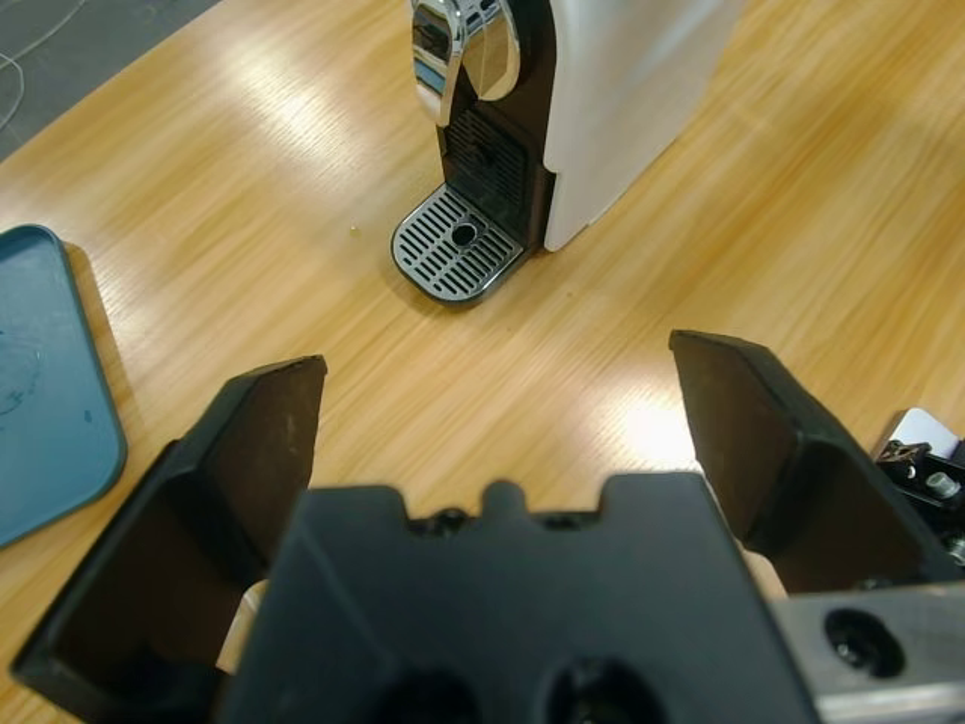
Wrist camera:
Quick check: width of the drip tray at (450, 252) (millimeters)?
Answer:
The drip tray at (450, 252): about 83 millimeters.
